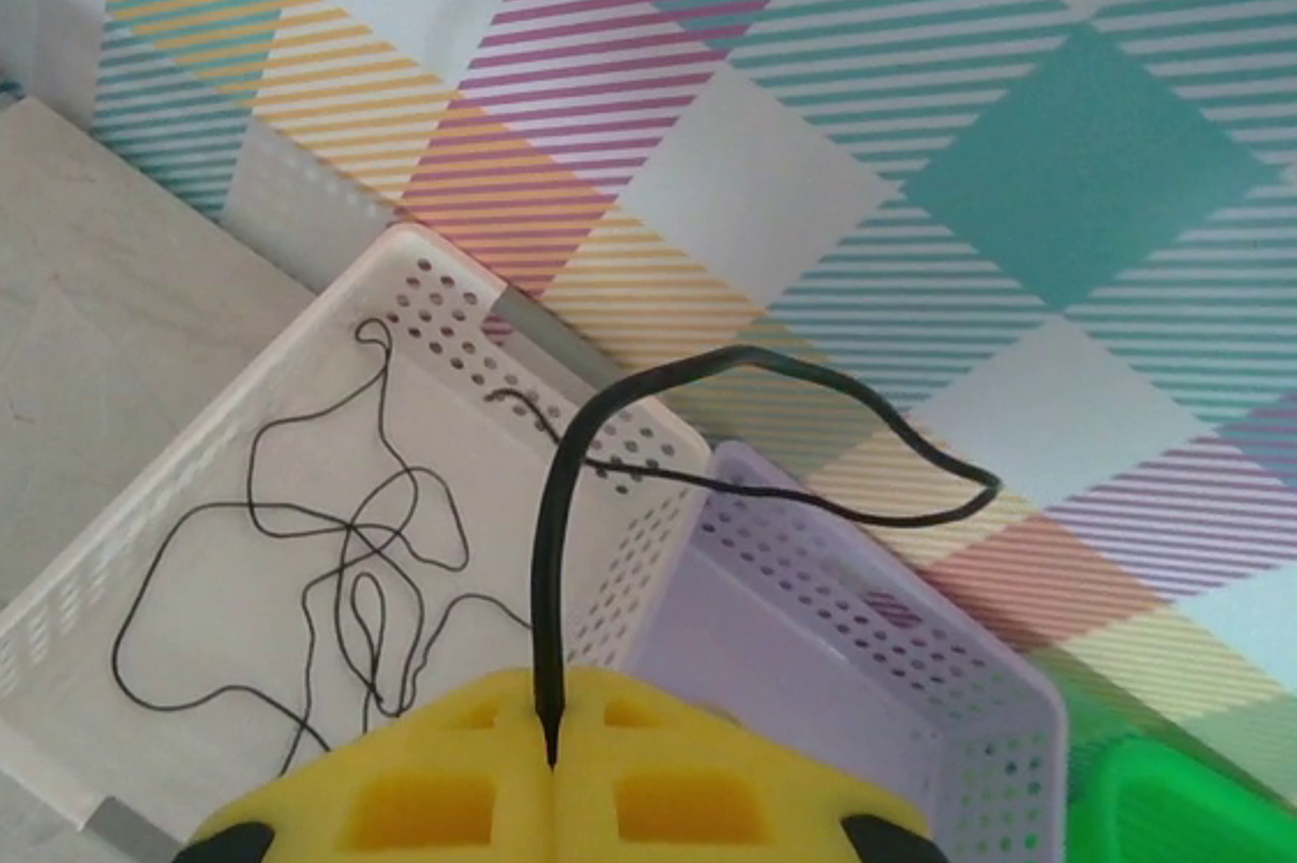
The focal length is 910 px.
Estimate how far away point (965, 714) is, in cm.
53.5
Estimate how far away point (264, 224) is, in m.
0.514
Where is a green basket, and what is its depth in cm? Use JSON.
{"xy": [1161, 827], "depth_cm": 52.4}
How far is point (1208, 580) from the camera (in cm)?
43.9
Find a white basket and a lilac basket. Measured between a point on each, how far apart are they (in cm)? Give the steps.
White basket: pixel (33, 698), depth ≈ 35.5 cm
Lilac basket: pixel (781, 619), depth ≈ 54.6 cm
Gap in the image plane ≈ 34.5 cm
Depth gap = 54.6 - 35.5 = 19.1 cm
Total distance = √(gap in the image plane² + depth gap²) = √(34.5² + 19.1²) = 39.4 cm
